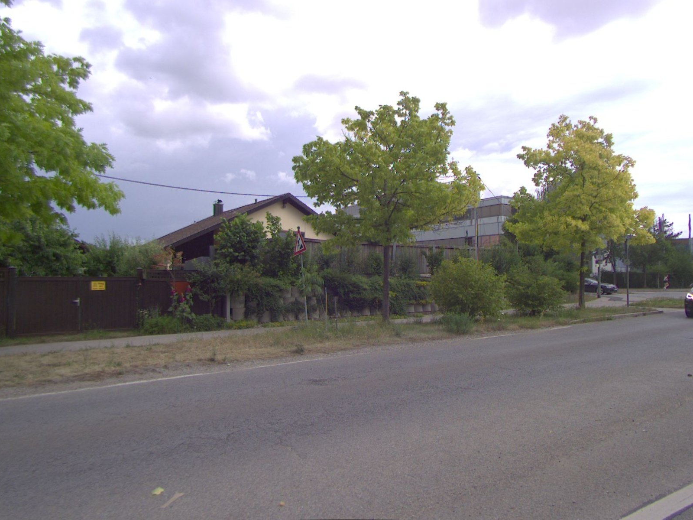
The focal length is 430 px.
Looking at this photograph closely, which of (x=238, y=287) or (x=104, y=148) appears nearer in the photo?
(x=104, y=148)

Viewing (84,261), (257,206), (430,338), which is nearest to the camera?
(430,338)

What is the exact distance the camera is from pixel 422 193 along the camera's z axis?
36.9ft

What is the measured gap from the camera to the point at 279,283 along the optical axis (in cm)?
1598

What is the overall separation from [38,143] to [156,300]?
7544 millimetres

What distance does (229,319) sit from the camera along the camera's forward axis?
14639 millimetres

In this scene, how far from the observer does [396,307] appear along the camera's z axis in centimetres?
1821

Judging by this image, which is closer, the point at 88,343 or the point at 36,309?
the point at 88,343

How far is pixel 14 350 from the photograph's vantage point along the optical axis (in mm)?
8813

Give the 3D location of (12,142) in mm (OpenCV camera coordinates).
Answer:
(-4965, -1680, 6415)

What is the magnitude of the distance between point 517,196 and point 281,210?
2274 cm

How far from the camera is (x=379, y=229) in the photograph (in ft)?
39.3

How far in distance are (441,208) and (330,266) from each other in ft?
26.1

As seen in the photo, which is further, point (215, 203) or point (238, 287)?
point (215, 203)

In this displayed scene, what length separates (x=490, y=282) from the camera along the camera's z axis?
12.8 meters

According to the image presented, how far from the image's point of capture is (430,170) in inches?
399

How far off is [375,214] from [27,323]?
10465mm

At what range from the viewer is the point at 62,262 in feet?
66.7

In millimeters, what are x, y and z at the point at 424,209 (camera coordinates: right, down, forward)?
(2007, -1234, 10952)

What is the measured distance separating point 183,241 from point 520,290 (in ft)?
94.2

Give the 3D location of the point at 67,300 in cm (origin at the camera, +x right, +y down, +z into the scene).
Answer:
(-799, 112, 1232)

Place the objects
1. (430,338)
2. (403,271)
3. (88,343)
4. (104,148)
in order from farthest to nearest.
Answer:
(403,271) → (88,343) → (430,338) → (104,148)

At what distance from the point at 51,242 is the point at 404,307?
54.6 ft
